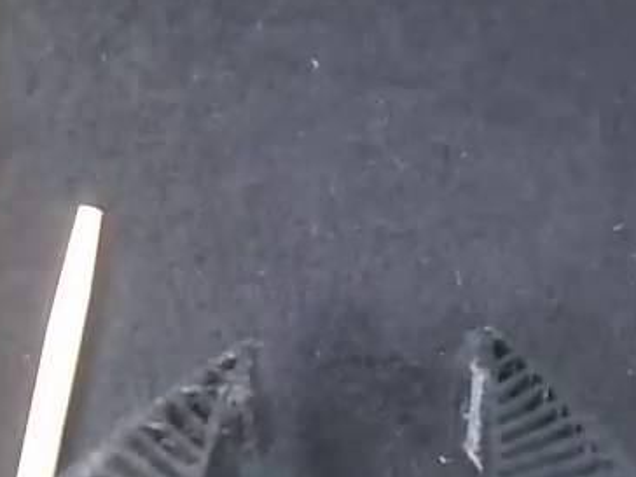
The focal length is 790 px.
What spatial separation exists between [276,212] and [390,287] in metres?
0.025

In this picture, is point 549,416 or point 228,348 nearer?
point 549,416

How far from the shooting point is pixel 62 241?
0.140 metres

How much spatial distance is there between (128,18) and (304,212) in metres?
0.046

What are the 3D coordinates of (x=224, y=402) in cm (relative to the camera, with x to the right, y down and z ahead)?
(-1.3, 2.3, 11.1)

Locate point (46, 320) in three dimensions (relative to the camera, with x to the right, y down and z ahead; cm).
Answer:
(-4.7, 1.4, 13.9)

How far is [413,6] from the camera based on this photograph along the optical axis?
0.483ft

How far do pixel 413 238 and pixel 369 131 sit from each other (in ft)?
0.069

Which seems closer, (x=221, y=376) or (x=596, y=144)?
(x=221, y=376)

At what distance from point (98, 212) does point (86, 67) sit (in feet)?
0.084

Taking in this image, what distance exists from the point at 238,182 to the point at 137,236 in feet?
0.066

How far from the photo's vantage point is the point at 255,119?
14.4cm

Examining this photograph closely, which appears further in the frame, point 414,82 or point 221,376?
point 414,82

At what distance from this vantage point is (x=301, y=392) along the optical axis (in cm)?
14.0

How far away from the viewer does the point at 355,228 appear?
143 mm

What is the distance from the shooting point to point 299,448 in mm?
139

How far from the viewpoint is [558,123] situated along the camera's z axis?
0.146 meters

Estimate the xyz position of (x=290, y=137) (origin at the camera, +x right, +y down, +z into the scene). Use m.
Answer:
(-0.005, -0.018, 0.144)

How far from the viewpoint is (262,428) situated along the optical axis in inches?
5.29

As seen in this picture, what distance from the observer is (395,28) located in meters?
0.147

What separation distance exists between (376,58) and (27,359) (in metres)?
0.081
